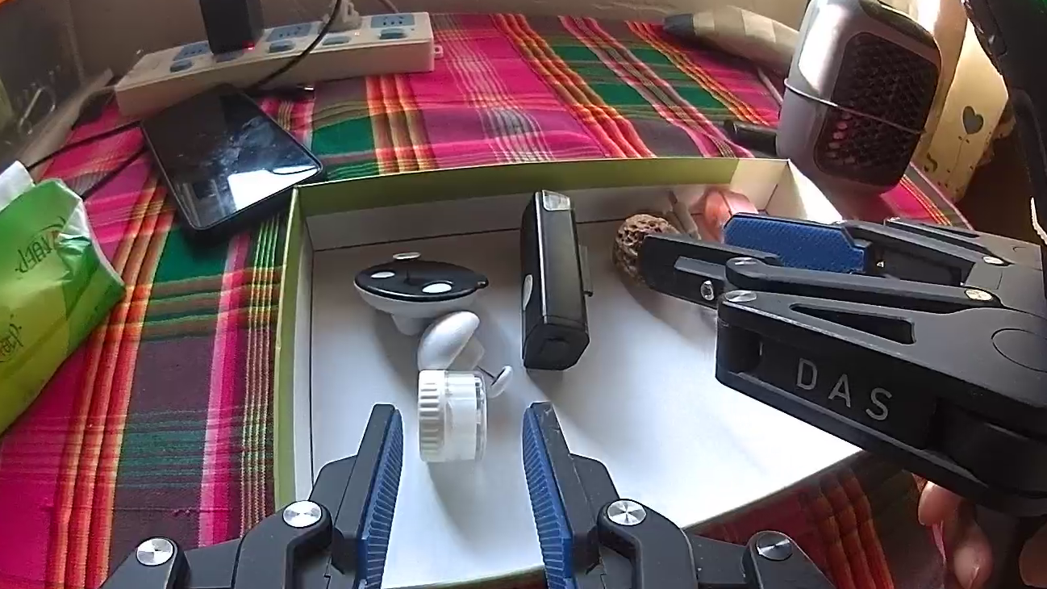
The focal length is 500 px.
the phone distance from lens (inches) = 9
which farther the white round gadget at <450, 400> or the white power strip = white power strip
